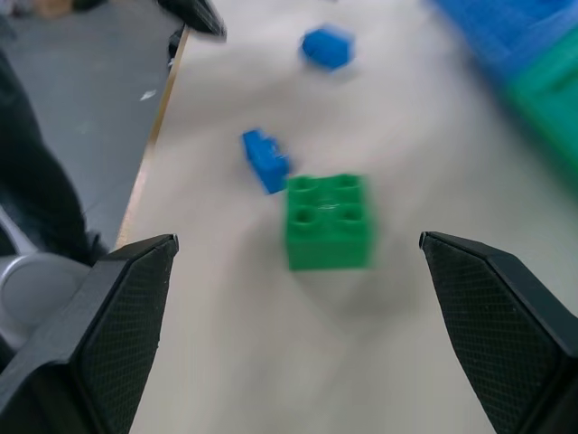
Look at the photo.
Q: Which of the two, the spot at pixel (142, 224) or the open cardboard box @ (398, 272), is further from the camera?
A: not found
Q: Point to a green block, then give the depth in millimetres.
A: (329, 220), 134 millimeters
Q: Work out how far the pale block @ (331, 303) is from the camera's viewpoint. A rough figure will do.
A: no pale block in view
